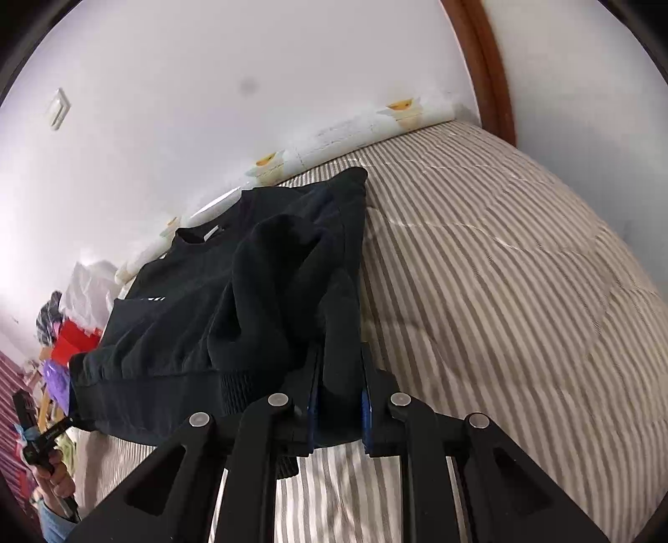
What's the depth of pixel x=555, y=348 in this frame in cm? A rough figure will do. about 11 cm
Check if the bed at pixel x=501, y=272 is closer to camera than pixel x=298, y=209. True or false? true
What is the depth value of pixel x=253, y=181 in cm? A rough figure will do. about 41 cm
Tell me whether pixel x=171, y=173 is closer to the camera than pixel x=472, y=159. True or false? false
Distance of pixel x=416, y=253 from the lens in cm? A rough figure will do. about 20 cm
Camera distance of pixel x=307, y=411 in cm? A rough figure will do. about 7 cm
Measure the straight-line distance from the bed at pixel x=501, y=272 to pixel x=555, y=348. Answer in cm. A rough figure will do. about 7 cm
